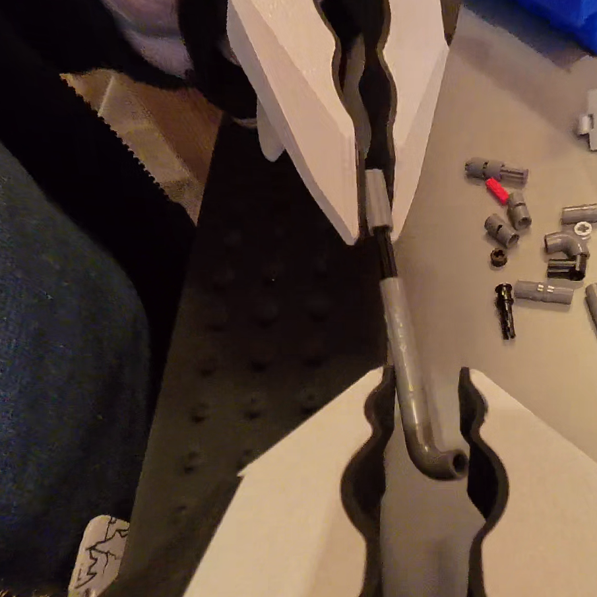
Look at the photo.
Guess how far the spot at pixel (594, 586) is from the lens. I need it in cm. The camera is 5.9 cm from the spot at pixel (594, 586).
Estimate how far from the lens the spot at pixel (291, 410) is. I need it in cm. That's 21.1 cm.
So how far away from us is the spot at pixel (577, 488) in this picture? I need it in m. The spot at pixel (577, 488) sits about 0.077 m away.
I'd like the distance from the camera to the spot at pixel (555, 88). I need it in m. 0.279 m or so.
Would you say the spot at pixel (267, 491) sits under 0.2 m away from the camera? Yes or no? yes
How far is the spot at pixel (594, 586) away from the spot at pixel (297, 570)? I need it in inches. I get 1.7 in.
